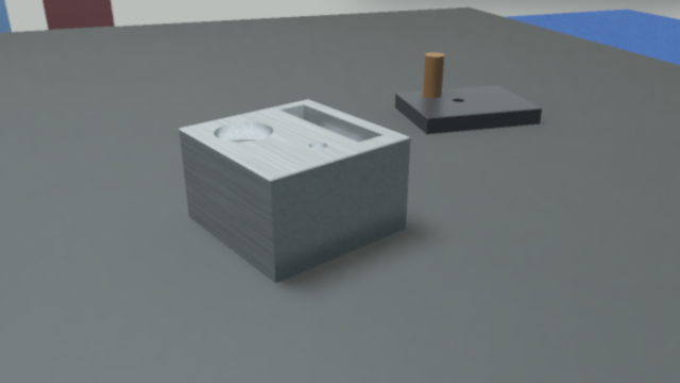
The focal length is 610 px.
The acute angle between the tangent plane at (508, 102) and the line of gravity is 90°.
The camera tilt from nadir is 65°.
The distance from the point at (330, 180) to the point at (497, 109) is 230 mm.
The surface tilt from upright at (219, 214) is 0°.
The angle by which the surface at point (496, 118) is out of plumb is 1°.
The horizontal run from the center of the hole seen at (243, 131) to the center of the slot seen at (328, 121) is 44 mm.
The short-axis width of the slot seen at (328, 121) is 16 mm.
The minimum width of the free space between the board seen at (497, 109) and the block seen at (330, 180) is 113 mm.
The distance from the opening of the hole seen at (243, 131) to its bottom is 9 mm.
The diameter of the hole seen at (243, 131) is 29 mm.
